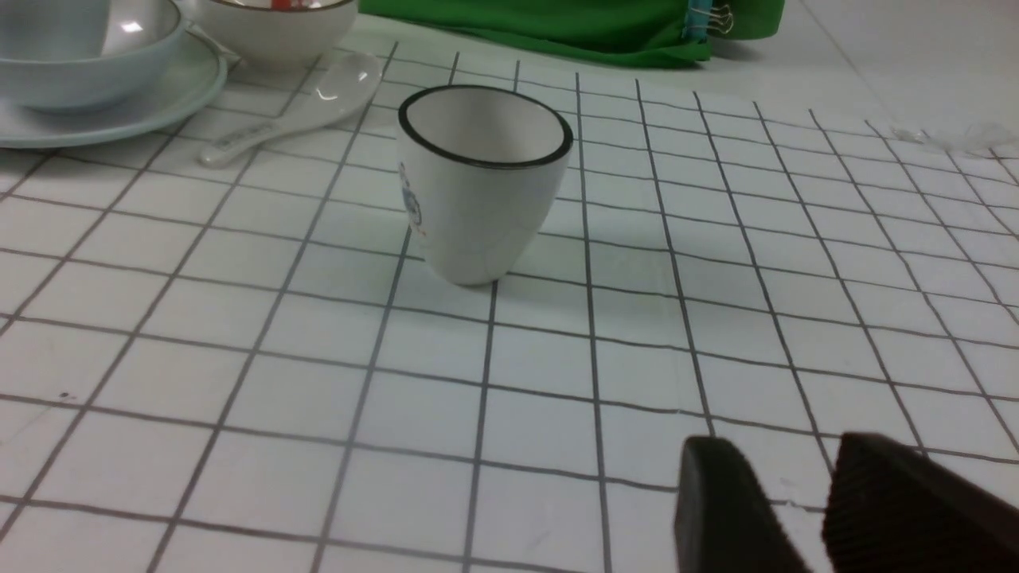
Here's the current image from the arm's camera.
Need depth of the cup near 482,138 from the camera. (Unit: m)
0.351 meters

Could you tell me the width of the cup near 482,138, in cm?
6.8 centimeters

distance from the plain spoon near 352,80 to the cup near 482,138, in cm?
14.6 centimeters

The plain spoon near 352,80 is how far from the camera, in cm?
45.3 centimeters

